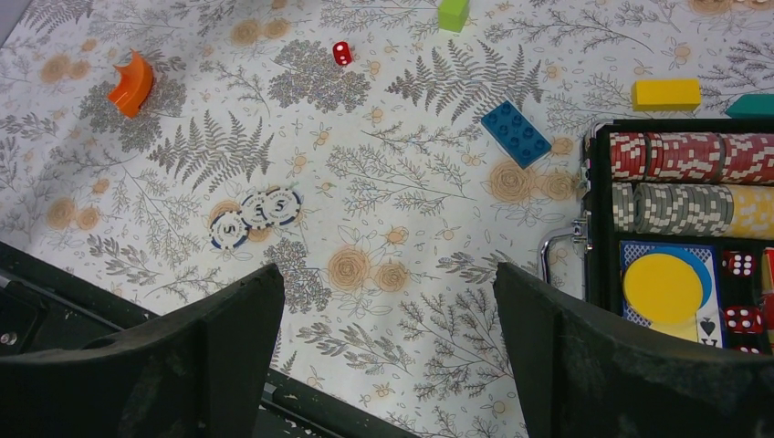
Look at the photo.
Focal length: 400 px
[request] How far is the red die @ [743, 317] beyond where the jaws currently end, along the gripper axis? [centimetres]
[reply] 4.4
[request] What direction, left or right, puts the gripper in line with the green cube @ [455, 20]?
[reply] right
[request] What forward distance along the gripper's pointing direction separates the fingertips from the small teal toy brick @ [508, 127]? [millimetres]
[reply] 222
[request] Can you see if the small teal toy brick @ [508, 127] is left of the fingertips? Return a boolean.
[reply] False
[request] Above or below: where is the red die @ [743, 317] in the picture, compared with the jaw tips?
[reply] Below
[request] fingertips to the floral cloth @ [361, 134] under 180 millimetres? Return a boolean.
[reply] False
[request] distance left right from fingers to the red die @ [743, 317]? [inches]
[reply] right 9.8
